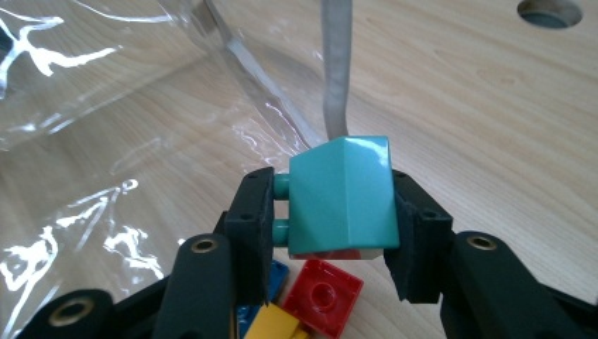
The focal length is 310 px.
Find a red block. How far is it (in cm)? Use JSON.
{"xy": [320, 300], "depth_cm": 15.6}
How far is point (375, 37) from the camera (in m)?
0.28
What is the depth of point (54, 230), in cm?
21.8
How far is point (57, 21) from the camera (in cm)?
37.0
